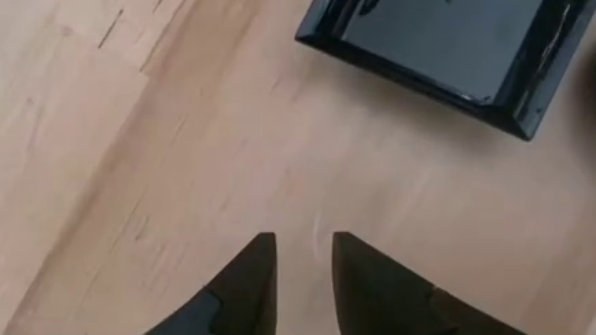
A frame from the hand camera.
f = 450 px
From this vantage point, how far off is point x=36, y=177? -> 13.2 centimeters
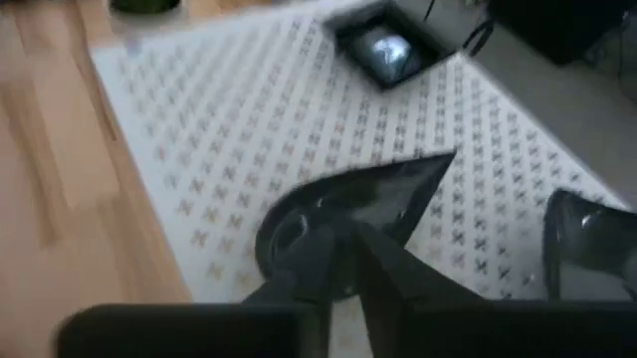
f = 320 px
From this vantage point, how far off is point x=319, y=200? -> 13.8 centimeters
